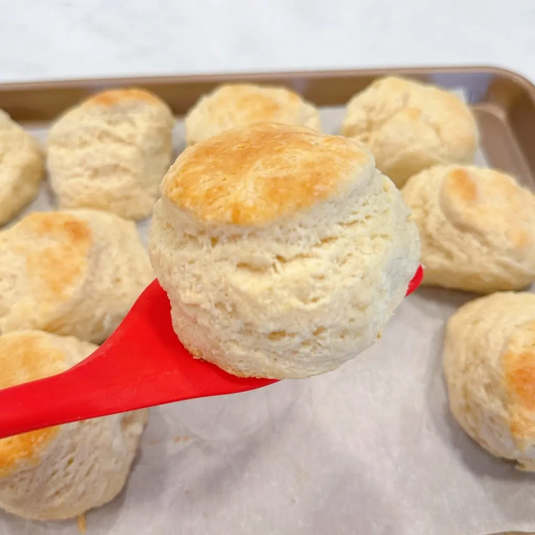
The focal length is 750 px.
1. To grasp the pale baked roll at (280,249), what opening width is needed in centimeters?
Roughly 6.8 cm
